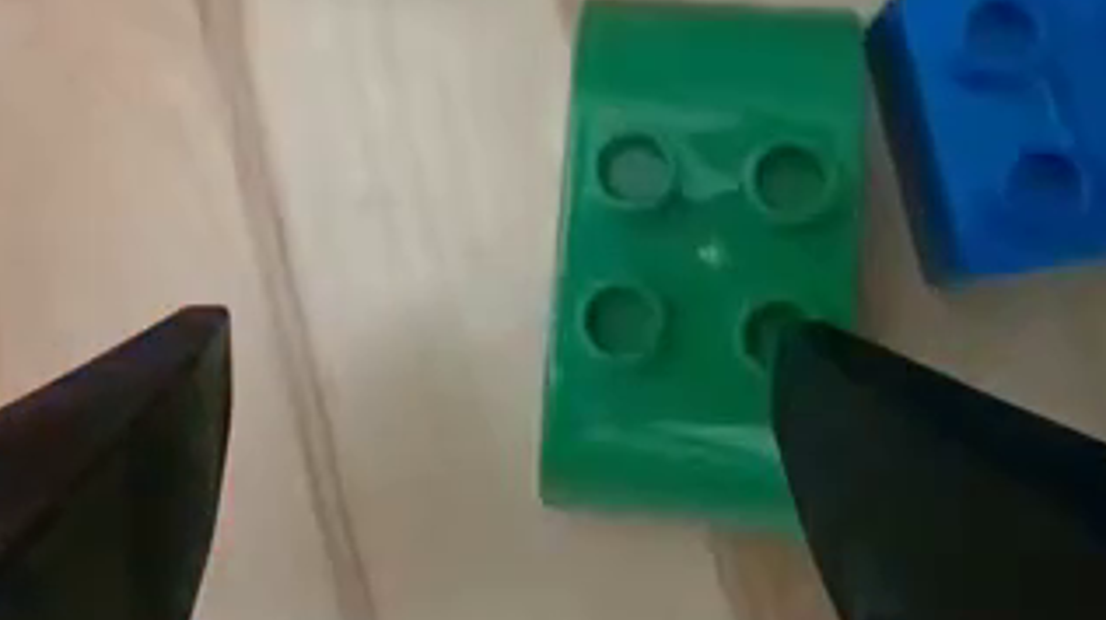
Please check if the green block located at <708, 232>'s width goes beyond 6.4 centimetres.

No.

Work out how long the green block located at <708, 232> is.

Probably 5.6 centimetres.

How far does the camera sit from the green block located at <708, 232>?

Depth: 12.2 centimetres.

